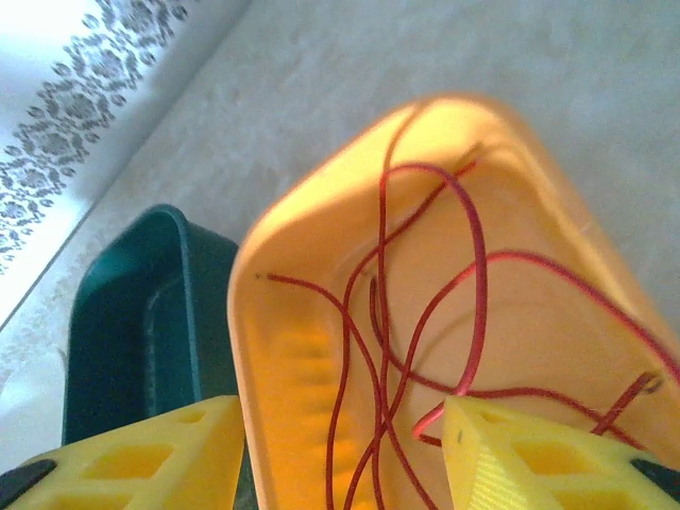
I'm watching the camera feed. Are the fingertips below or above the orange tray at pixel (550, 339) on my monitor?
below

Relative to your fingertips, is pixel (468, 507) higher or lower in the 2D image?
lower

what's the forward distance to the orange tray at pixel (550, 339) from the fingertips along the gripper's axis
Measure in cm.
7.7 cm

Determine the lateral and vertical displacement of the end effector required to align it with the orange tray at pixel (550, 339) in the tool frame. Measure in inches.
right 3.6 in; down 1.4 in

